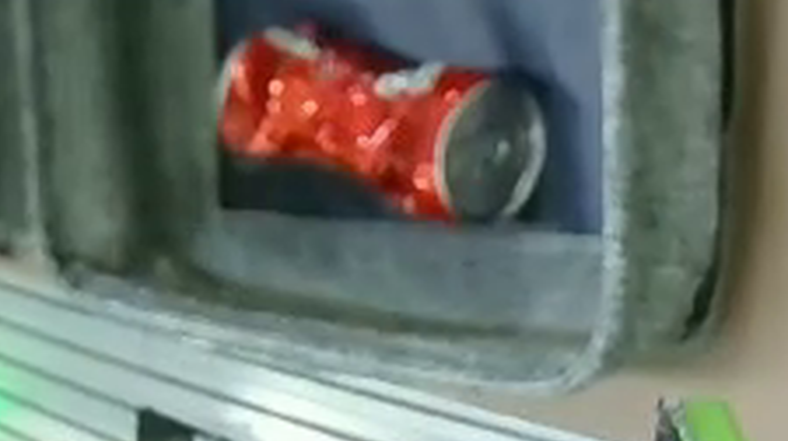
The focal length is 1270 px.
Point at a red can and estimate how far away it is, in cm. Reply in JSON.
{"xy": [376, 117], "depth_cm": 43.8}
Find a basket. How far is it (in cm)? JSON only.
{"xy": [670, 29], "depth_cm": 35.4}
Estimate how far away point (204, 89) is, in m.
0.568
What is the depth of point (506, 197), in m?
0.428
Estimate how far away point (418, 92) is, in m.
0.431
